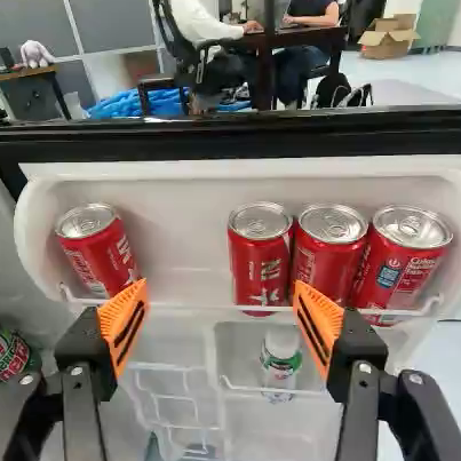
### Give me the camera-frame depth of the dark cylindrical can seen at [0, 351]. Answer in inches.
That's 15.8 inches.

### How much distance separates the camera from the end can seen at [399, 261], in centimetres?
Somewhere near 20.7 centimetres.

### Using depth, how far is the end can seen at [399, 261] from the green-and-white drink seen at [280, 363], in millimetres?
It comes to 195 millimetres.

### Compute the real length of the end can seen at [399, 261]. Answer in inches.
close to 3.4 inches

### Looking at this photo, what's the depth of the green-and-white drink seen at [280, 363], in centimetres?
About 33.4 centimetres from the camera.

